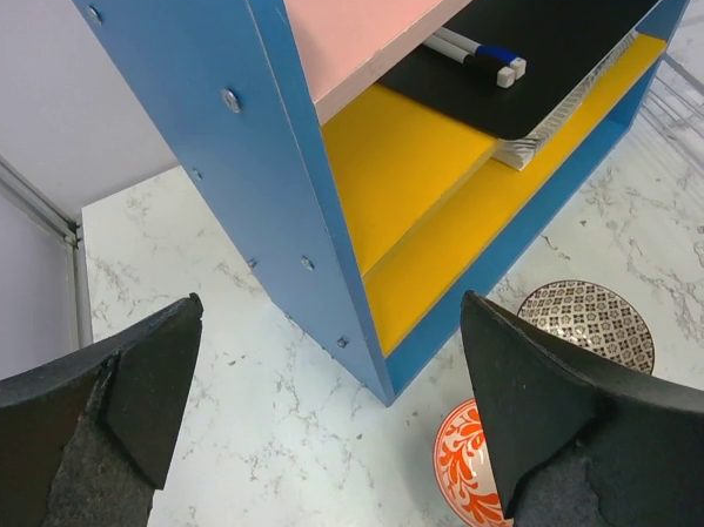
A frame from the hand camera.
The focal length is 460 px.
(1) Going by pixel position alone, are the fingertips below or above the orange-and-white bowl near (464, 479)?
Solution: above
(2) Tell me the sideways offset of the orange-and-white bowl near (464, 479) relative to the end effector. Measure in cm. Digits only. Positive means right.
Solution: +12.0
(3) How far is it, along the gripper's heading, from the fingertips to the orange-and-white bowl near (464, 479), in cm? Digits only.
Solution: 2.1
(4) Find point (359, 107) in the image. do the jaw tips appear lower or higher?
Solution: lower
